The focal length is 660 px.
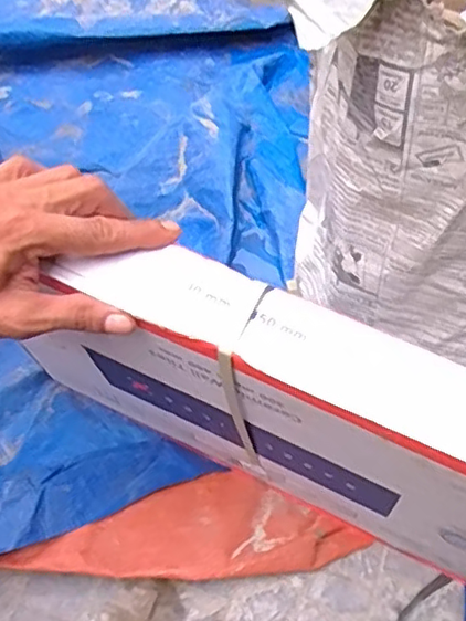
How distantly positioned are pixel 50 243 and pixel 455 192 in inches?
9.25

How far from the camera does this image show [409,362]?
13.82 inches

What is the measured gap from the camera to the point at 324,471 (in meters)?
0.476

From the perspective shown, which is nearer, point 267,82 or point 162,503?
point 162,503

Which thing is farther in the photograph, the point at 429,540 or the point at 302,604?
the point at 302,604

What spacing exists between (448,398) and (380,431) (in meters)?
0.040

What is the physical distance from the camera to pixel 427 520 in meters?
0.456

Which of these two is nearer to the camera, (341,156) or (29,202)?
(29,202)

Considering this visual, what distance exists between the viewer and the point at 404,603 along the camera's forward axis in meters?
0.564

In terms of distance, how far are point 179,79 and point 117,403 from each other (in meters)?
0.502

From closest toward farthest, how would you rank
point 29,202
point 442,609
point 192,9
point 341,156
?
point 29,202
point 341,156
point 442,609
point 192,9

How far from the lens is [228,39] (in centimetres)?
94.5

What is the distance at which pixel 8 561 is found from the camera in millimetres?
580

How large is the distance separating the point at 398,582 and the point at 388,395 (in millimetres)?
311

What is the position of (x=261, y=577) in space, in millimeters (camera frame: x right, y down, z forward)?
(26, 242, 584)

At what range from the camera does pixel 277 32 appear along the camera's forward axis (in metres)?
0.950

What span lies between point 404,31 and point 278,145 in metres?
0.482

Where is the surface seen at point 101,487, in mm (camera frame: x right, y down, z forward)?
(-120, 164, 611)

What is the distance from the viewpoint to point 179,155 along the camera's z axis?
31.68 inches

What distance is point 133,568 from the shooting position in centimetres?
56.6

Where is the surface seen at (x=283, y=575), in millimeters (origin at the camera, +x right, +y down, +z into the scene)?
(46, 240, 582)

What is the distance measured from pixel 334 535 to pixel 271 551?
0.209 feet

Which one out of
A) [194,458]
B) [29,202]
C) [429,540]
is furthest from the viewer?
[194,458]
